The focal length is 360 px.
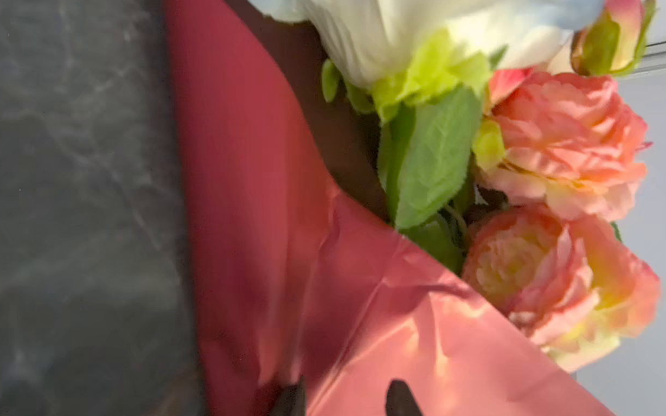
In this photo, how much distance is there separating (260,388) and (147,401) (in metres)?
0.023

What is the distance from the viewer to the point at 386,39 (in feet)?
0.277

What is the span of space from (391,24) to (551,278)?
0.292 feet

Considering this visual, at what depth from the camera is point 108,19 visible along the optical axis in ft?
0.229

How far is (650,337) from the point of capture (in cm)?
58.0

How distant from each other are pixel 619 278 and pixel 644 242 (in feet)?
1.983

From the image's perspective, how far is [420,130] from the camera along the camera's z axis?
98 millimetres

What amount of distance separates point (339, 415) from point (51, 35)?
0.337ft

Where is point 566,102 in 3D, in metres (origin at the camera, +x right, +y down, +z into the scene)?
(0.078, -0.033, 0.121)

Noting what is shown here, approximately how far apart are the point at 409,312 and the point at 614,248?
0.071 meters

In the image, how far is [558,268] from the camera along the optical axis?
11.6 centimetres

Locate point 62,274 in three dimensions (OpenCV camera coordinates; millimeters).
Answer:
(-48, 11, 65)

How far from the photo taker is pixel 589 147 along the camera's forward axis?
11.7cm

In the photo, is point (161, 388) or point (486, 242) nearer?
point (161, 388)

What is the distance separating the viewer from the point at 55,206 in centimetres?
6.4

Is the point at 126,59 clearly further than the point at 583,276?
No

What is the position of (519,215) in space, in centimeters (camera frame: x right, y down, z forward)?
(6.7, 0.2, 13.0)

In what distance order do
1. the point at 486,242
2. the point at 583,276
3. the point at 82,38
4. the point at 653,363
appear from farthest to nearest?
1. the point at 653,363
2. the point at 486,242
3. the point at 583,276
4. the point at 82,38

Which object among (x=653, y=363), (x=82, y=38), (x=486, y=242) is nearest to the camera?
(x=82, y=38)

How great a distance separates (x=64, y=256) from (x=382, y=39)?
7.7 cm

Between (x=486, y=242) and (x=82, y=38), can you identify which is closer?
(x=82, y=38)

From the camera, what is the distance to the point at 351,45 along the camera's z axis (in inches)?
3.60

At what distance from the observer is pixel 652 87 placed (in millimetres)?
547
